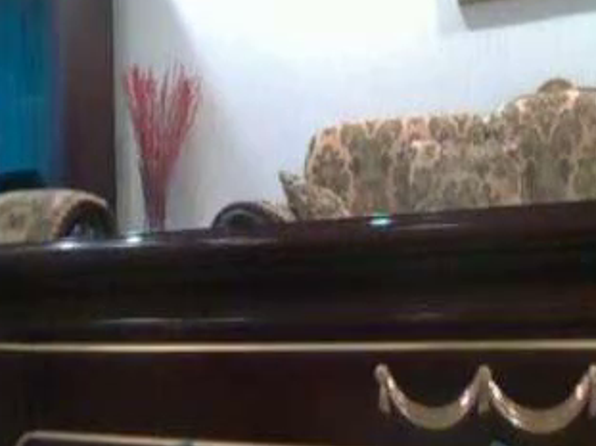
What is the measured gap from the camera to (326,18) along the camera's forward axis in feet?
9.738

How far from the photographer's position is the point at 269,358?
745mm

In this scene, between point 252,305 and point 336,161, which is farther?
point 336,161

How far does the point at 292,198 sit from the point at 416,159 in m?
0.526

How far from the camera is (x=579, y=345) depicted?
2.051 ft

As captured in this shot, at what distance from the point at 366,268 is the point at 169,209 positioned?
2625 millimetres

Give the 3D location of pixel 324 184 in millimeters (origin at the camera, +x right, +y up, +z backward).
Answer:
(113, 119, -2587)

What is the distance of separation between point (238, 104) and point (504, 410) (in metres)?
2.582

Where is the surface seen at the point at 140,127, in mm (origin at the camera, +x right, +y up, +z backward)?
(-763, 349, -3059)

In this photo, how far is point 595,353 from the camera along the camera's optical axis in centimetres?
61.9

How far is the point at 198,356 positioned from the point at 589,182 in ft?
6.107

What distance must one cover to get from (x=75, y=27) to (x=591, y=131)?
238.3cm

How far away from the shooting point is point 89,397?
0.833 meters

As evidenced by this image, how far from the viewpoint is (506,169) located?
2.273 metres

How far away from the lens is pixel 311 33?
117.78 inches

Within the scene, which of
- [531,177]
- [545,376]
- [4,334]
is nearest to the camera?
[545,376]

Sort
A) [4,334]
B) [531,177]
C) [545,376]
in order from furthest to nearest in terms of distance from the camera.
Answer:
[531,177], [4,334], [545,376]

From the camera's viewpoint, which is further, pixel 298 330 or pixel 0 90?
pixel 0 90

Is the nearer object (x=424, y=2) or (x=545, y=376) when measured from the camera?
(x=545, y=376)

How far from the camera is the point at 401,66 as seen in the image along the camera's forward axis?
9.291ft

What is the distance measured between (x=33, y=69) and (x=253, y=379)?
107.88 inches

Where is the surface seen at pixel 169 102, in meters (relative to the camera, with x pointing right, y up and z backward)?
(-0.642, 0.453, -3.155)

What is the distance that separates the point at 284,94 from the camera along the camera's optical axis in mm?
3022
